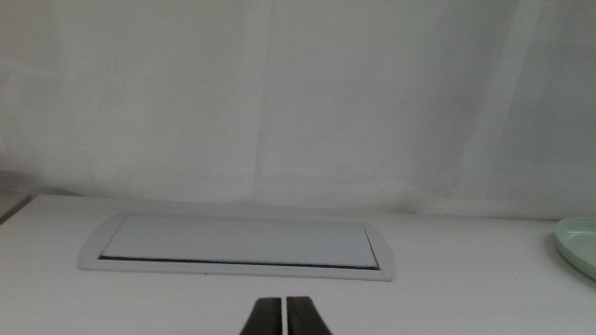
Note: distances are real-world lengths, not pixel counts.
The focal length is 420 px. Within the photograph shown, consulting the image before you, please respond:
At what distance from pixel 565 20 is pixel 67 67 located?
59.1cm

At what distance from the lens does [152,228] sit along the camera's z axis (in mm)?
502

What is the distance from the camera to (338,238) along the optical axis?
51.6 cm

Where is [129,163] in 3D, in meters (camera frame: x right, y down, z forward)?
(-0.219, -0.007, 0.554)

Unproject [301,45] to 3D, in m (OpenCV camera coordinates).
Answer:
(0.004, -0.144, 0.491)

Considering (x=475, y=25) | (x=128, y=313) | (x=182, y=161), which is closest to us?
(x=128, y=313)

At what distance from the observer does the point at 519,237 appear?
556 millimetres

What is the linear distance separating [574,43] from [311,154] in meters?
0.349

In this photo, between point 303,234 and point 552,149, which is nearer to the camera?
point 303,234

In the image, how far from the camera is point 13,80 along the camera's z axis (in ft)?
1.646

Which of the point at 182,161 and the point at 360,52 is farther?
the point at 182,161

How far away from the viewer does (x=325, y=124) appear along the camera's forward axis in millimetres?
540

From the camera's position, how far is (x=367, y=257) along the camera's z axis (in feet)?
1.584

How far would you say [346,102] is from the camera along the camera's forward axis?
1.737ft

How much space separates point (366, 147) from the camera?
55.9 centimetres

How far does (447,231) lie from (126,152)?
433 millimetres

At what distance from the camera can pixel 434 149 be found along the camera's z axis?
56.6cm

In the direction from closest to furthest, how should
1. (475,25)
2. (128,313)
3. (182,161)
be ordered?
(128,313) → (475,25) → (182,161)

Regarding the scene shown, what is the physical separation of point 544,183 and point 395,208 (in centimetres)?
21.3

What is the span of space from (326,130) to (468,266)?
0.234 meters

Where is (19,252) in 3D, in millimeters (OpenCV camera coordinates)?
(-286, 87, 434)

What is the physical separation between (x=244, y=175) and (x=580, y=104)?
1.481 feet
